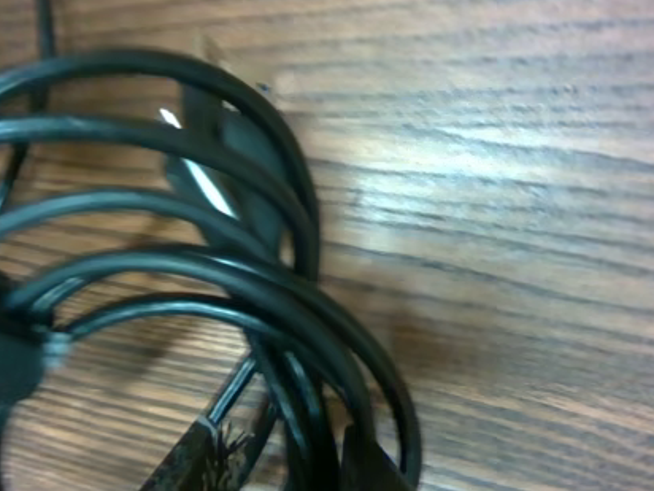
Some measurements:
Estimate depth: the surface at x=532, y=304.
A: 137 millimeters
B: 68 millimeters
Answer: A
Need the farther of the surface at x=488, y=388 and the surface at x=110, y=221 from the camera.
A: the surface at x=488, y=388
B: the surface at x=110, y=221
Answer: B
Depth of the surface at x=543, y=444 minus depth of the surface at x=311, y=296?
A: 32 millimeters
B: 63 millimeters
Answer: A
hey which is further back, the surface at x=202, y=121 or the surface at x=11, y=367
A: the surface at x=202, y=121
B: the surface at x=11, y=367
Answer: A
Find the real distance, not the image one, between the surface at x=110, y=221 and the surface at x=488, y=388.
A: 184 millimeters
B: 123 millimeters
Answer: B
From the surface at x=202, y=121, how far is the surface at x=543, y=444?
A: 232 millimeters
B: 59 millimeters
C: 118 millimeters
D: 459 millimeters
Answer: C
